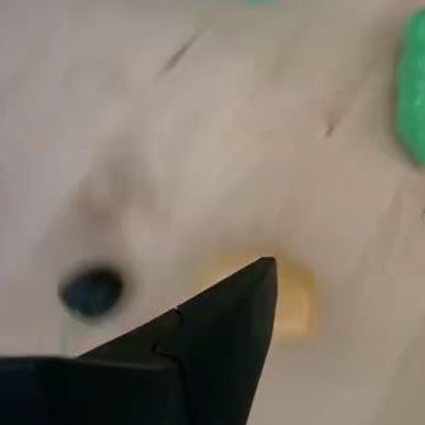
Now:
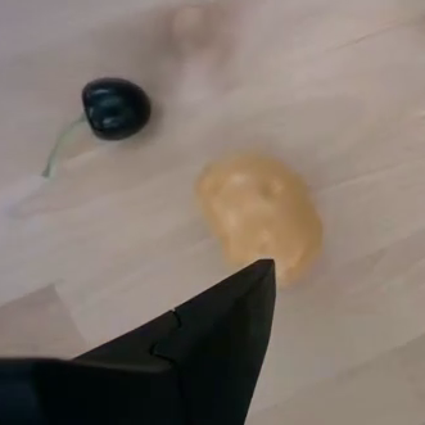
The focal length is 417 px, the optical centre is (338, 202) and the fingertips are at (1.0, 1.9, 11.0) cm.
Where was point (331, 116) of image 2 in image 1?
[259, 183]
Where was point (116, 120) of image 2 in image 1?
[100, 300]
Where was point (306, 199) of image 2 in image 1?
[284, 257]
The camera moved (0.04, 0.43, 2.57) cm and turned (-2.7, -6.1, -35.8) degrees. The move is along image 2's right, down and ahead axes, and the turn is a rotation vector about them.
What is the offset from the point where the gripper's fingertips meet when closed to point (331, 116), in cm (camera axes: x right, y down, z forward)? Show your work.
In image 1: (259, 183)
Lens distortion: small
Without the rotation = (259, 183) rotated by (2.7, 6.1, 35.8) degrees = (333, 136)
Parallax in y = 136 − 116 = 20 px
Pixels from centre = 136 − 202 = -66 px
Depth = (focal length × move down − pixels from centre × move ahead) / parallax = (417 × 0.43 − (-66) × 2.57) / 20 = (179.31 − (-169.62)) / 20 = 348.93 / 20 = 17.4 cm
Right of the camera = (x − centre x) × depth / focal length = (331 − 338) × 17.4 / 417 = -0.3 cm
Down from the camera = (y − centre y) × depth / focal length = (116 − 202) × 17.4 / 417 = -3.6 cm
Offset = (right, down, depth) − fingertips = (-0.3, -3.6, 17.4) − (1.0, 1.9, 11.0) = (-1.3, -5.5, 6.4) cm
If I closed now, would that point be between the fingertips? no
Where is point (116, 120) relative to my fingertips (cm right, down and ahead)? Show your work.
In image 1: (100, 300)
Lens distortion: small
Without the rotation = (100, 300) rotated by (2.7, 6.1, 35.8) degrees = (148, 141)
Parallax in x = 148 − 116 = 32 px
Pixels from centre = 148 − 338 = -190 px
Depth = (focal length × move right − pixels from centre × move ahead) / parallax = (417 × 0.04 − (-190) × 2.57) / 32 = (16.68 − (-488.3)) / 32 = 504.98 / 32 = 15.8 cm
Right of the camera = (x − centre x) × depth / focal length = (116 − 338) × 15.8 / 417 = -8.4 cm
Down from the camera = (y − centre y) × depth / focal length = (120 − 202) × 15.8 / 417 = -3.1 cm
Offset = (right, down, depth) − fingertips = (-8.4, -3.1, 15.8) − (1.0, 1.9, 11.0) = (-9.4, -5.0, 4.8) cm
If I closed now, would that point be between the fingertips? no
